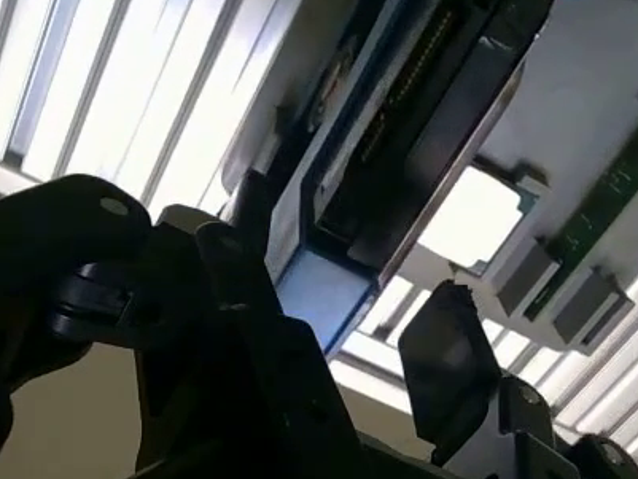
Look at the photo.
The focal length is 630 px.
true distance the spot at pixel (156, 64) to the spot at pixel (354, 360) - 7.2in
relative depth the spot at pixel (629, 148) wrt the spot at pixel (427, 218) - 5.4in
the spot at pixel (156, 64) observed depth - 10.9in
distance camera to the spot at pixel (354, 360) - 13.7in
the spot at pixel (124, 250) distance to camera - 3.7in
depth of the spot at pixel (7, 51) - 10.8in
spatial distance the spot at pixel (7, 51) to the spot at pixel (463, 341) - 9.5in
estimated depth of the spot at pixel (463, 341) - 5.0in
